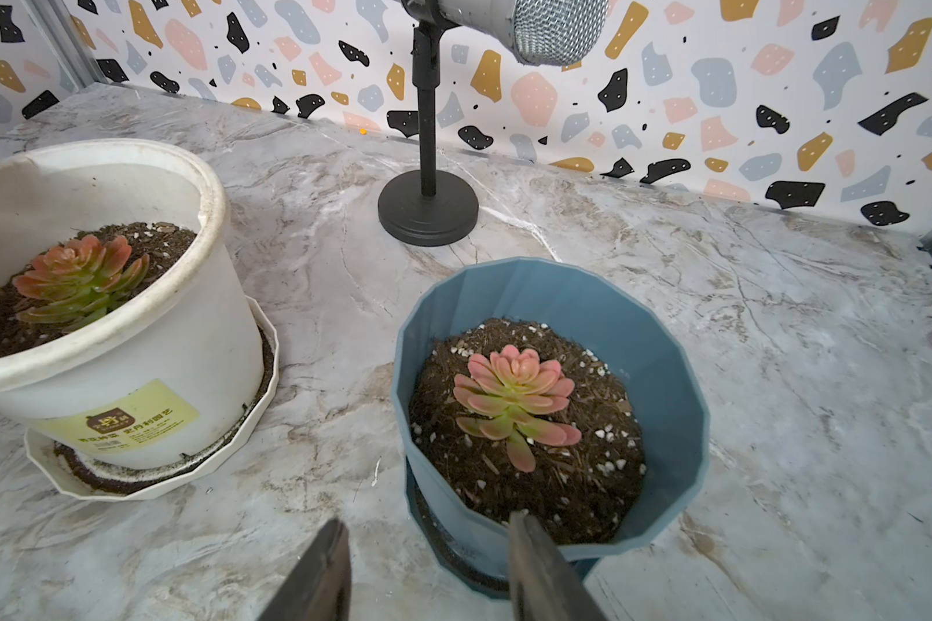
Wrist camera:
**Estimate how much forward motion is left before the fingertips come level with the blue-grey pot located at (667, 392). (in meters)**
around 0.092 m

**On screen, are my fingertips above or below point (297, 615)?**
above

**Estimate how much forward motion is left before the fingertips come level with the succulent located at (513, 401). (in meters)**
around 0.096 m

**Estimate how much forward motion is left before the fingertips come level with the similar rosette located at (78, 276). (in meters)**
around 0.137 m

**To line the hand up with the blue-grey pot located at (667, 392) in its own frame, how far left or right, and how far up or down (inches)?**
4.4 in right and 1.1 in down

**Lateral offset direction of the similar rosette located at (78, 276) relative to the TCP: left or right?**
left

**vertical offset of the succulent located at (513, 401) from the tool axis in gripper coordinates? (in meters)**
0.037 m down

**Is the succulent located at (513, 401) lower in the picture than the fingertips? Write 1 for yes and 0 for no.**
0

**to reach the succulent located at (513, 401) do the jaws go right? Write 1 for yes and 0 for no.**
1

